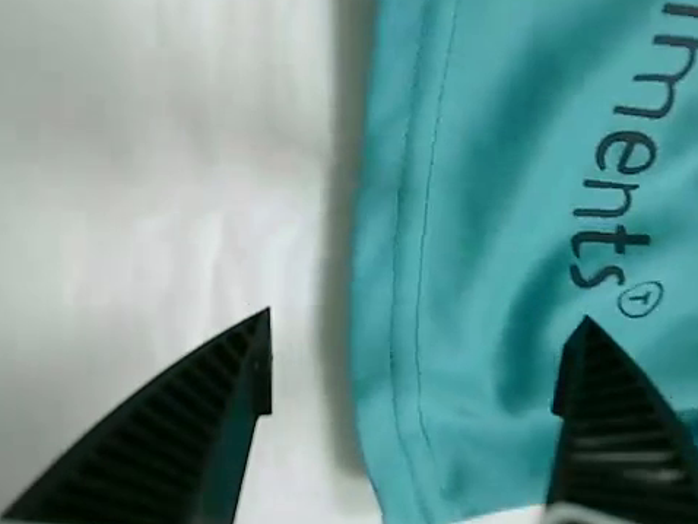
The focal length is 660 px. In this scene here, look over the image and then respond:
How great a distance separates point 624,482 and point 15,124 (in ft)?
0.515

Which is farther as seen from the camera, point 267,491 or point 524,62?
point 267,491

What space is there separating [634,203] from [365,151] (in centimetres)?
6.8

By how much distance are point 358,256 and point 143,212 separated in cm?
5.8

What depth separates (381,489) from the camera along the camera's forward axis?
19.3 centimetres

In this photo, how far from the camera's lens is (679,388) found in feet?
0.619

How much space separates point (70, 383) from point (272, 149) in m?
0.090

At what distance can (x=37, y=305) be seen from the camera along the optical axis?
18.1cm

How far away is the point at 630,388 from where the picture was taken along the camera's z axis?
0.107 meters

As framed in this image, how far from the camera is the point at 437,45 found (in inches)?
6.05

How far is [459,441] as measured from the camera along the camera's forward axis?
0.631ft

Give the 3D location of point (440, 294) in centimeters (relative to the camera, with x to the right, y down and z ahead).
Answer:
(2.4, 0.8, 17.4)

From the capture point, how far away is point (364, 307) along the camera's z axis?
17.9cm

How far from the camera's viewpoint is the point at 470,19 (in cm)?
15.3

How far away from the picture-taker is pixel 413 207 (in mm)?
168

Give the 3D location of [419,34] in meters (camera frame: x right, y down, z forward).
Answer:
(0.017, -0.054, 0.155)

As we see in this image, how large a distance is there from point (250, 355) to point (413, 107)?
0.076 m

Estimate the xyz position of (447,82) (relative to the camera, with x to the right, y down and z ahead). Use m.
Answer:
(0.024, -0.043, 0.158)

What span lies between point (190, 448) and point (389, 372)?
95mm

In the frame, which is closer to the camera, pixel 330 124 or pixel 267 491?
pixel 330 124
